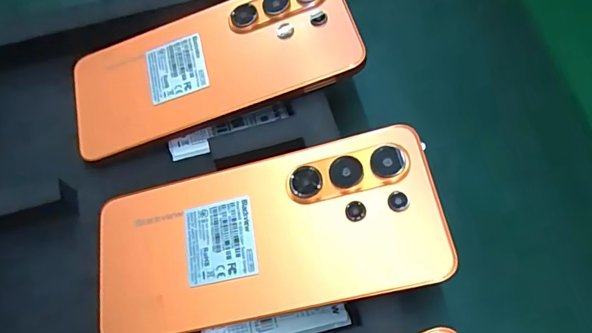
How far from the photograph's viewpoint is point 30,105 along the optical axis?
28.9 cm

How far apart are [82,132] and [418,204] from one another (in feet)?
0.624

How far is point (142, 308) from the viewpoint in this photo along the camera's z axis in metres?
0.222

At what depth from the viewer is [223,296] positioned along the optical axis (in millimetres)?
217

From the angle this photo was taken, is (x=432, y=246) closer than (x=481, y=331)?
Yes

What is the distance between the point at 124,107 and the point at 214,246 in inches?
4.14

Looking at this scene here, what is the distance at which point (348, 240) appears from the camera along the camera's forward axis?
0.706ft

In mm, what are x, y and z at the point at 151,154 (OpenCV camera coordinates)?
(-85, -7, 274)

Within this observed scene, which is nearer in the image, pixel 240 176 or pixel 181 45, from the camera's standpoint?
pixel 240 176

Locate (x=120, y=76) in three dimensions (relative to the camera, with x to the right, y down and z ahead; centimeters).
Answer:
(-10.7, -5.5, 28.4)

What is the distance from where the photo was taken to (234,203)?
0.233 metres

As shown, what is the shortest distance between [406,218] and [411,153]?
0.106ft

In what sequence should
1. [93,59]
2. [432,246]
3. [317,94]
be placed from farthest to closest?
[93,59]
[317,94]
[432,246]

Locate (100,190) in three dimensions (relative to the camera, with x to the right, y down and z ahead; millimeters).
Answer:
(-112, 14, 266)

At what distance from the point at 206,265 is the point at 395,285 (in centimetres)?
8.9

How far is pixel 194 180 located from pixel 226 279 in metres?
0.056

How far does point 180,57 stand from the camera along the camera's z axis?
0.276m

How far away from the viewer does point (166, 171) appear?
10.68 inches

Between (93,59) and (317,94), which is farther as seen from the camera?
(93,59)

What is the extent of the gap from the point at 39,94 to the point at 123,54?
5.9cm

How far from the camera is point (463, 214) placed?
0.882 feet

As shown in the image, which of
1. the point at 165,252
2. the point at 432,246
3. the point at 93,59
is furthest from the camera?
the point at 93,59

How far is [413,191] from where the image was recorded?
0.217 m
